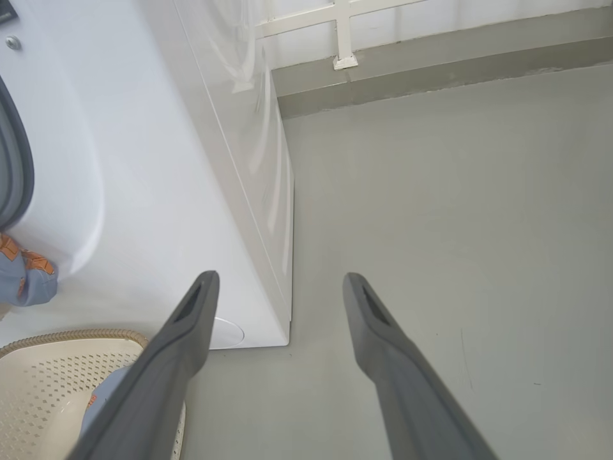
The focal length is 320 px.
Query: The point at column 479, row 186 and the point at column 611, row 71: distance? (in cm) Reply in plain English.
Result: The vector from the point at column 479, row 186 to the point at column 611, row 71 has a length of 50.4 centimeters.
Query: Is the point at column 30, row 69 at a shallower depth than the point at column 611, row 71?
Result: Yes.
Query: How far are the point at column 380, row 132 and the point at column 440, row 167 from each other? (in cm) Reply in plain English.
Result: Straight-line distance, the point at column 380, row 132 to the point at column 440, row 167: 18.2 centimeters.
Query: How far away from the viewer does the point at column 440, row 167 sit? (in cm) Reply in plain English.
Result: The camera is separated from the point at column 440, row 167 by 63.9 centimeters.
Query: how far apart the point at column 541, row 211 and the point at column 30, row 69
(in cm) Reply in plain English.
Result: The 3D distance between the point at column 541, row 211 and the point at column 30, row 69 comes to 64.7 centimeters.
